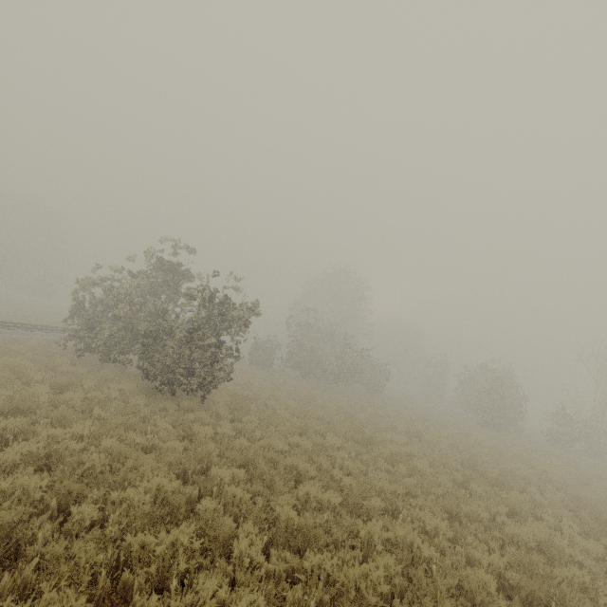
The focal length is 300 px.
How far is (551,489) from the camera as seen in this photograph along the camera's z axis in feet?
40.4

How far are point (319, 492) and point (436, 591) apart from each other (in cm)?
277

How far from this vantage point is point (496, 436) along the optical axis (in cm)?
2375

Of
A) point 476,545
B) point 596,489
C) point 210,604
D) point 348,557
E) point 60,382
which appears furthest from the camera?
point 596,489

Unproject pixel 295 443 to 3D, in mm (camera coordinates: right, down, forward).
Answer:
(-288, 5002, 10852)

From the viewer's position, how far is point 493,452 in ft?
54.9

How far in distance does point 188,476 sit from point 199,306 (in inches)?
244

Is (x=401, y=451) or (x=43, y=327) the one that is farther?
(x=43, y=327)

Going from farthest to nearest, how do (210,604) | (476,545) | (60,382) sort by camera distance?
(60,382) → (476,545) → (210,604)

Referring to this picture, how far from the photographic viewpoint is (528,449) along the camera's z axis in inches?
838

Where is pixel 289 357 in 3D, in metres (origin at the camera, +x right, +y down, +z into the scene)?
(-1.41, 5.50, 31.16)

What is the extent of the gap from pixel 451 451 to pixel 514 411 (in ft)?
63.0

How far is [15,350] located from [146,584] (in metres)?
13.4

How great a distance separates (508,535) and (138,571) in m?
8.08

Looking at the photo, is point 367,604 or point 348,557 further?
point 348,557

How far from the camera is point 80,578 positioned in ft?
11.3

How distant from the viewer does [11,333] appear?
58.0 feet

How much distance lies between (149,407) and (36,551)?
23.0 ft

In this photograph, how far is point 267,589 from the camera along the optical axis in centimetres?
408

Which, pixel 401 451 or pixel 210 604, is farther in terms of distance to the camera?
pixel 401 451
